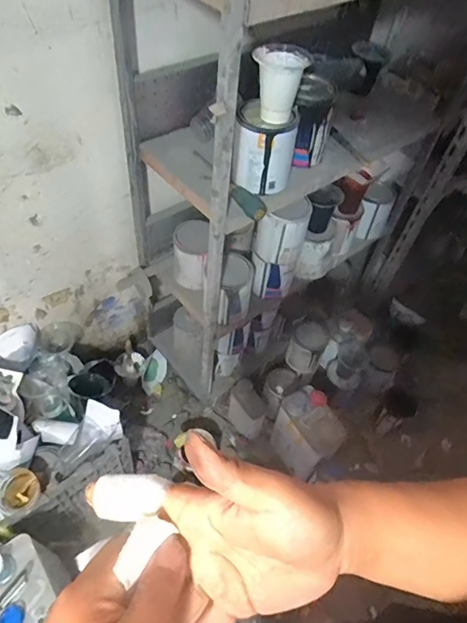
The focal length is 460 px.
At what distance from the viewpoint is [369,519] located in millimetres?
279

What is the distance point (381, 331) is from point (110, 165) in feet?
3.45

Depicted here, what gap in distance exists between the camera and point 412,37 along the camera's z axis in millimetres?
1138

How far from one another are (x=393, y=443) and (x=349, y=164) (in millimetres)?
957

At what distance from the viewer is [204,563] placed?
277 millimetres

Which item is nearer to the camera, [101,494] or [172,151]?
[101,494]

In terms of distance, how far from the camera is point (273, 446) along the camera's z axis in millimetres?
1421

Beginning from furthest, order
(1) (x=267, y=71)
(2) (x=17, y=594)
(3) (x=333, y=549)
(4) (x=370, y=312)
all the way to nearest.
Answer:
(4) (x=370, y=312) > (2) (x=17, y=594) > (1) (x=267, y=71) > (3) (x=333, y=549)

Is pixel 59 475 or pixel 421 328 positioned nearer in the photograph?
pixel 59 475

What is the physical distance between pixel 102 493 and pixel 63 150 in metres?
0.78

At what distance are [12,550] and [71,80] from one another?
0.89 metres

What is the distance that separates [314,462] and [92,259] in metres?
0.80

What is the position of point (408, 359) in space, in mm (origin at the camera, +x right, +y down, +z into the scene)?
(595, 165, 1561)

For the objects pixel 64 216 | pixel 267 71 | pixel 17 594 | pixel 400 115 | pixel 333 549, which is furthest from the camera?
pixel 400 115

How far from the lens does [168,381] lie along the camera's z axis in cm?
149.9

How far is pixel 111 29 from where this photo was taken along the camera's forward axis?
0.76 metres

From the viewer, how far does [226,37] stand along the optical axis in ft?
1.81

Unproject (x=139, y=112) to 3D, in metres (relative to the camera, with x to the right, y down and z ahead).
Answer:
(-0.178, -0.377, 0.868)

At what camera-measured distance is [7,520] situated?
0.96m

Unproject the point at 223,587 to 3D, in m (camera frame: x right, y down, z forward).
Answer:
(-0.006, 0.168, 0.278)

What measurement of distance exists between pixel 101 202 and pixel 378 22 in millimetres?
811

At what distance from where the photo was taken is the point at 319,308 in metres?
1.54
